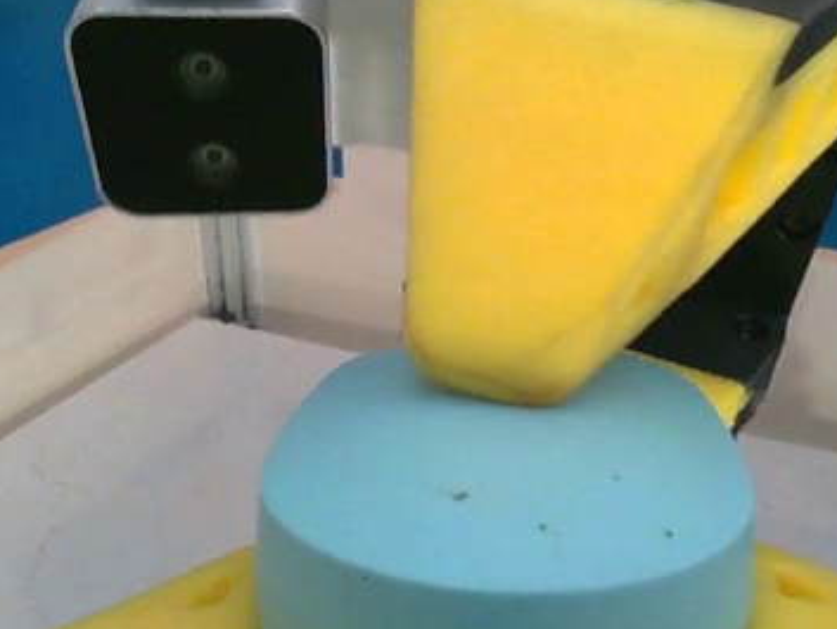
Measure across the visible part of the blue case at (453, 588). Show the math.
True size ≈ 3.7 cm
Endpoints: (259, 588), (752, 588)
Size in the image = 752 − 259 = 493 px
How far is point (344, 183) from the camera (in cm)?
84.2
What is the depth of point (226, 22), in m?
0.150
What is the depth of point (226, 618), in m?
0.075
